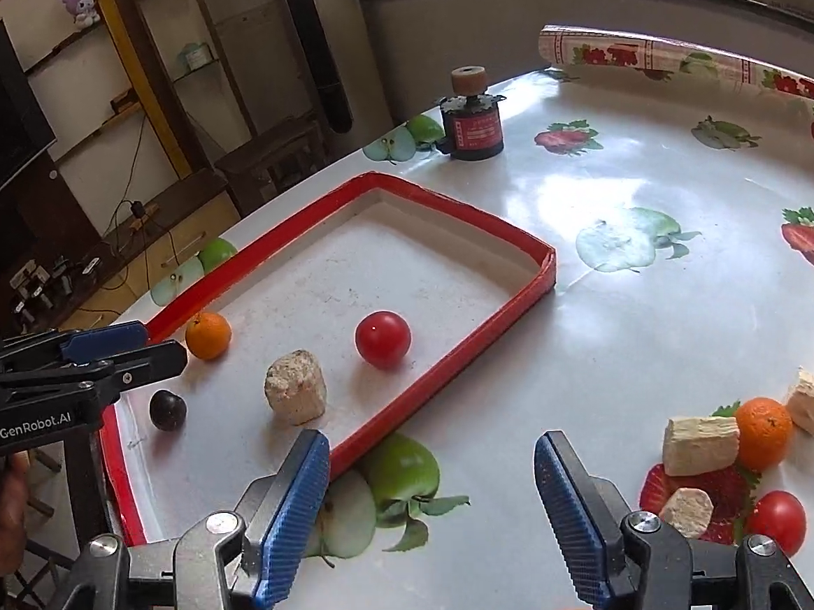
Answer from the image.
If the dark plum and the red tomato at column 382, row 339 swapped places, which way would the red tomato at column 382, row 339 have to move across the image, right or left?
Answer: Left
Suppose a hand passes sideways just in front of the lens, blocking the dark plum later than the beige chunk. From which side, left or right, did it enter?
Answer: Right
